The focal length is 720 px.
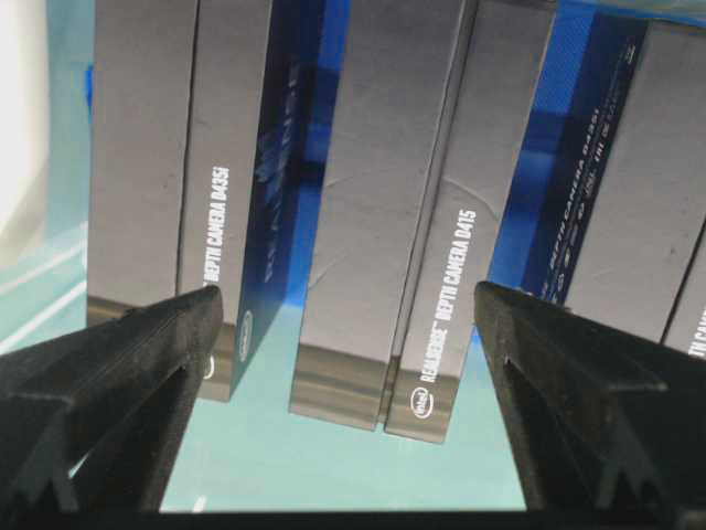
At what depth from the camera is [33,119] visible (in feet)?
0.857

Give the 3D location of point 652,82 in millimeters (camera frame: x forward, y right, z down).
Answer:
(190, 81, -51)

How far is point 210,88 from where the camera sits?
0.210m

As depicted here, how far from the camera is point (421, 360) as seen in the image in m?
0.231

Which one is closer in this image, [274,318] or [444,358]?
[444,358]

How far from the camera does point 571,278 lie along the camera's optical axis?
21.4cm

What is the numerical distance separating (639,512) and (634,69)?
14.4cm

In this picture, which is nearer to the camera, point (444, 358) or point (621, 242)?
point (621, 242)

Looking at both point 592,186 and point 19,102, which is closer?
point 592,186

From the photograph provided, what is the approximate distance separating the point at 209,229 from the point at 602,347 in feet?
0.487

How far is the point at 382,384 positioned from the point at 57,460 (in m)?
0.159

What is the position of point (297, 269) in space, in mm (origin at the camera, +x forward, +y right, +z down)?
(325, -23, -2)

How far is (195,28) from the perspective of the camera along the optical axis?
0.669 feet

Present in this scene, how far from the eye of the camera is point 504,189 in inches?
8.13

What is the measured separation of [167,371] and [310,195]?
0.198m

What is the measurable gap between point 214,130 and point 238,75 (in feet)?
0.060

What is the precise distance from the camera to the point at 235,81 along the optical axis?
0.681 ft

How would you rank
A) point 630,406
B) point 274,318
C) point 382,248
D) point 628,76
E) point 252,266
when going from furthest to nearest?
point 274,318
point 252,266
point 382,248
point 628,76
point 630,406

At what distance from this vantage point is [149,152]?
0.721ft

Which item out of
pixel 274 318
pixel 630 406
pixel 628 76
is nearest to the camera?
pixel 630 406

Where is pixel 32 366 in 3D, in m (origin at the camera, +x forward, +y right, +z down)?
(0.099, -0.044, 0.013)

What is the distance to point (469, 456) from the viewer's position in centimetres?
37.8

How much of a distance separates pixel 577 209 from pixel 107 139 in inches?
5.80
